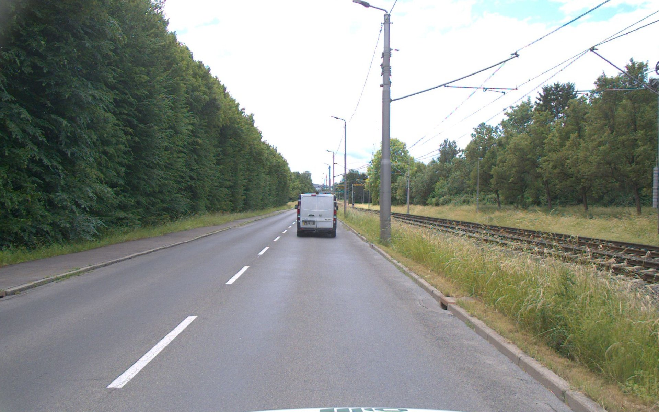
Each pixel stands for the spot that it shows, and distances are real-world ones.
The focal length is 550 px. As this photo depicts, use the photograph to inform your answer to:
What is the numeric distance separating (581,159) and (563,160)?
16.6 ft

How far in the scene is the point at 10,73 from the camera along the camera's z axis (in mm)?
17222

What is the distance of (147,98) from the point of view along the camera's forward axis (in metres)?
26.5

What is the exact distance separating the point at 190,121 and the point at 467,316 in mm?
31426

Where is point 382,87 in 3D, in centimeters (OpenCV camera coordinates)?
(191, -437, 2199)

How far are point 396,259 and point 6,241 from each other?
11.5 metres

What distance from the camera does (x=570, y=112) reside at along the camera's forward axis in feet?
155

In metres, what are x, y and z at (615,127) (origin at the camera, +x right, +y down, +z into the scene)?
(20.34, -5.15, 40.15)

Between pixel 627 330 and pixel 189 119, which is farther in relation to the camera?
pixel 189 119

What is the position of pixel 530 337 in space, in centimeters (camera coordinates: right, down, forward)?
(217, 143, 615)

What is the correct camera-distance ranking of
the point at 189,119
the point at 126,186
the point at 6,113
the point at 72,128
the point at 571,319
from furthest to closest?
the point at 189,119, the point at 126,186, the point at 72,128, the point at 6,113, the point at 571,319

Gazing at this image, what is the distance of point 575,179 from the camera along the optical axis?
45.9m

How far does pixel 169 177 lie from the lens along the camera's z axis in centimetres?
3209

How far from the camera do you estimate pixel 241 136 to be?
53654 millimetres

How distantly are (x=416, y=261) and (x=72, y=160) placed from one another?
12.6 metres

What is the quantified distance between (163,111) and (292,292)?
19160mm

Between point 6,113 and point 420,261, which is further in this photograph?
point 6,113

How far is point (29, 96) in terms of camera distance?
1684cm

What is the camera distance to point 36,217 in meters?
16.8

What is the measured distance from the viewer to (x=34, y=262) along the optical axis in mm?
14135

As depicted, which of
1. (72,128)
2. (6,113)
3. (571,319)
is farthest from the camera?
(72,128)

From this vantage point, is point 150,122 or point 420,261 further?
point 150,122

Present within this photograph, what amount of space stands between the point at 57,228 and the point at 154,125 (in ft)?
31.2
